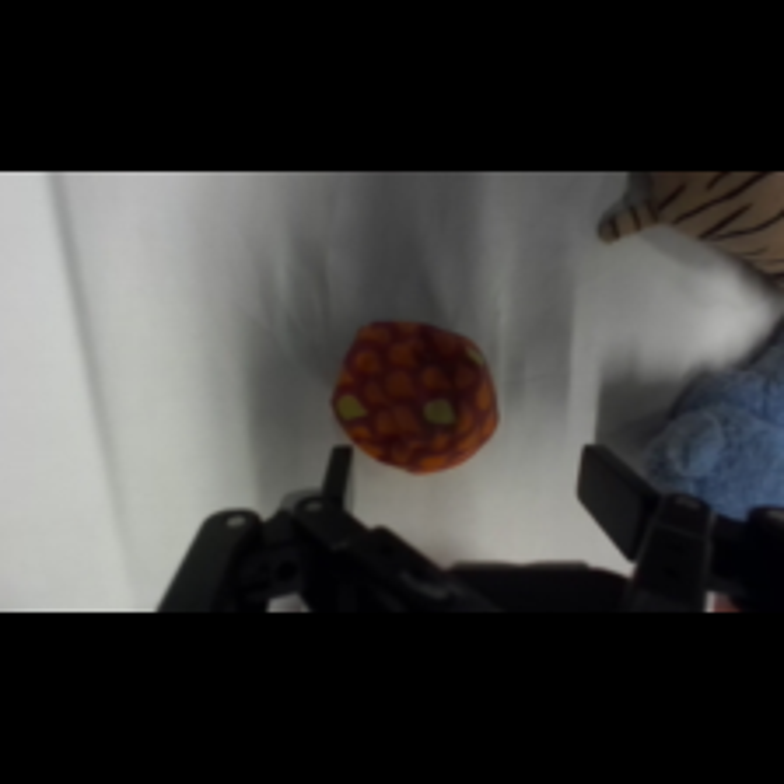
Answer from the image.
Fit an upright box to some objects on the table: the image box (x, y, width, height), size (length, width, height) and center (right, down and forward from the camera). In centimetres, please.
orange patterned ball: [332, 322, 168, 150]; [6.0, 5.6, 5.2]; [0.7, -0.1, 18.1] cm

